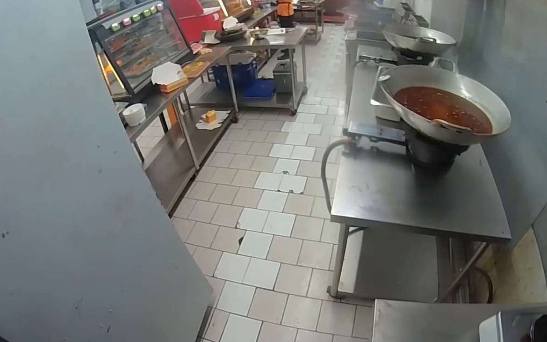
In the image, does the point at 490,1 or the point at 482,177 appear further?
the point at 490,1

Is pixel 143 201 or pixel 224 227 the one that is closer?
pixel 143 201

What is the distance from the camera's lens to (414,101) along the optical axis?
99.7 cm

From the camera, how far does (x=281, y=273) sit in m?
1.607

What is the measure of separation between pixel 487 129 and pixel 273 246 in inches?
53.31

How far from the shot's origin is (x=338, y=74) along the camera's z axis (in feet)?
10.314

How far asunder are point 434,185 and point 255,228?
1.181m

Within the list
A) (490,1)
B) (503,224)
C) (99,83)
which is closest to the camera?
(99,83)

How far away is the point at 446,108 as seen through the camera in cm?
95.0

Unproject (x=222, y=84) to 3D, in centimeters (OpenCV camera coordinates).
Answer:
(-54.0, -91.3, 291.9)

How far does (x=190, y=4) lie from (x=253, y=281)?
92.34 inches

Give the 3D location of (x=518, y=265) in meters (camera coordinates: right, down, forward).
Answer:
(1.084, 0.392, 0.878)

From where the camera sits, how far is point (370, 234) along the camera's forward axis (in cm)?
149.0

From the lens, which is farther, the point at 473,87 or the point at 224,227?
the point at 224,227

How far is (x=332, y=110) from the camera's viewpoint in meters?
2.732

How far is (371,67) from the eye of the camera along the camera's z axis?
68.30 inches

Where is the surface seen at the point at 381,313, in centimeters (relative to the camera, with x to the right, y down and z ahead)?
(28.3, 37.0, 65.3)

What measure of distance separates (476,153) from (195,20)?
2.471m

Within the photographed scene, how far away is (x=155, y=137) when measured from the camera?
245.1 centimetres

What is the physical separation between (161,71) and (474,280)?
2320 millimetres

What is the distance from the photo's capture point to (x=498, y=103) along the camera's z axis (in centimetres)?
84.3

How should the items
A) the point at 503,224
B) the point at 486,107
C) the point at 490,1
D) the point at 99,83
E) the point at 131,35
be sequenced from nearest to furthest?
the point at 99,83, the point at 503,224, the point at 486,107, the point at 490,1, the point at 131,35

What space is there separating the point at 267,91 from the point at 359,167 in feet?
5.961
